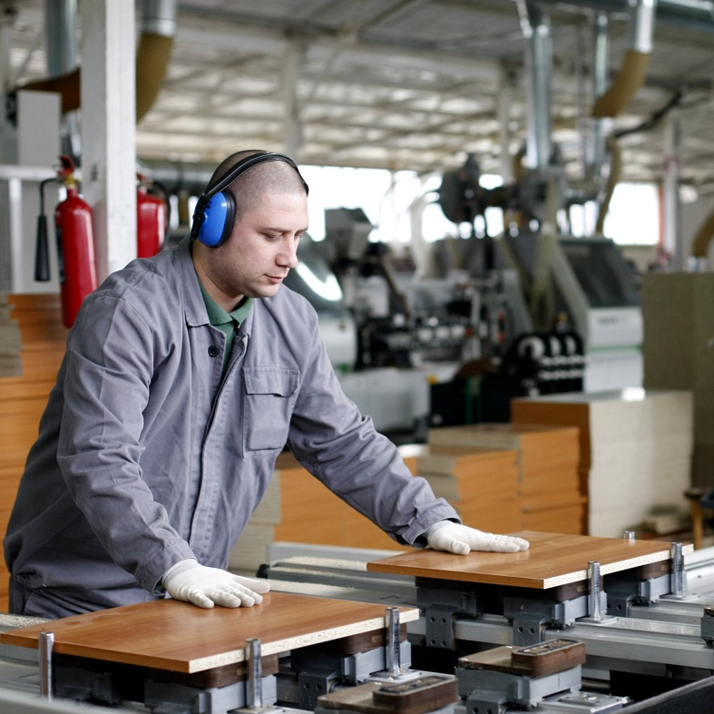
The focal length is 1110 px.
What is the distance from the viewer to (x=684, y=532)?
5.30 meters

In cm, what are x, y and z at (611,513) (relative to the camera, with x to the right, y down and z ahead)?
(117, 72, 512)

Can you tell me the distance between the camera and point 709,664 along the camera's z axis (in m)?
1.65

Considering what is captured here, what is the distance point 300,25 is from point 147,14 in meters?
5.29

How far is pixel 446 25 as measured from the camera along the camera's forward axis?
11602 millimetres

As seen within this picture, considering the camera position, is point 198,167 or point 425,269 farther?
point 425,269

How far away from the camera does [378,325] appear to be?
7605mm

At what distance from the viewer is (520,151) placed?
1048 centimetres

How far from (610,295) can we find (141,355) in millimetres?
6613

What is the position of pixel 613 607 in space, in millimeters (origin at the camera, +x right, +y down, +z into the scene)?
(466, 455, 2021)

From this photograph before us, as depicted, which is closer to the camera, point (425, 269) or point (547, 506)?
point (547, 506)

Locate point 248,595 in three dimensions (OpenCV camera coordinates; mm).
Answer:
(-163, 358, 1670)

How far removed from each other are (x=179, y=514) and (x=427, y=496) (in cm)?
50

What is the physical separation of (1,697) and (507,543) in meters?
0.98

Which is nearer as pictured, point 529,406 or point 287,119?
point 529,406

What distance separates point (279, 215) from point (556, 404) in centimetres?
346

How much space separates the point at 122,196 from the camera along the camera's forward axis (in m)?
3.60

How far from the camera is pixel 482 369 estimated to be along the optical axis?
7.46 meters

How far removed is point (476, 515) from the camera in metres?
4.55

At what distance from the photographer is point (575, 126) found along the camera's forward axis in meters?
16.3

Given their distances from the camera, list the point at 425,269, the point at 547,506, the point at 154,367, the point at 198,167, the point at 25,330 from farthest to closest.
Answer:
the point at 425,269
the point at 198,167
the point at 547,506
the point at 25,330
the point at 154,367

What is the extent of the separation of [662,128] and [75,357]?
16190 millimetres

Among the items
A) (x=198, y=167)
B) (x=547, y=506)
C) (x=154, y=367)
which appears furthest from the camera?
(x=198, y=167)
